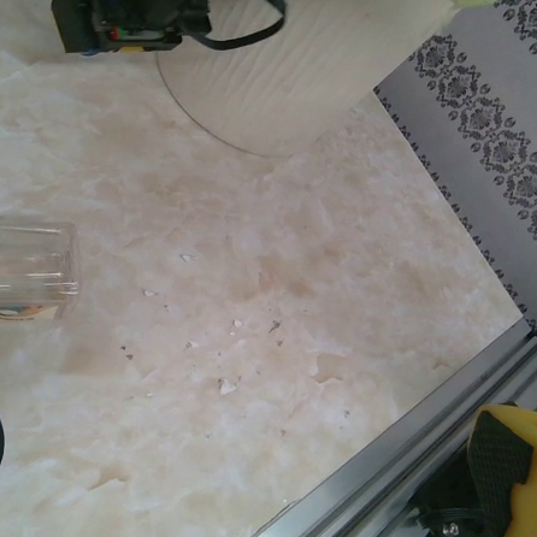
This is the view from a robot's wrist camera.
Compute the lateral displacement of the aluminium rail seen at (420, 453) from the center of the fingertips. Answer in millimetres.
Right 175 millimetres.
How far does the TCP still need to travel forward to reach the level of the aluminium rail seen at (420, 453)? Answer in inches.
Approximately 9.7 inches.
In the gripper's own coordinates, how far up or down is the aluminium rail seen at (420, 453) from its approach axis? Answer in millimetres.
Down 292 millimetres.
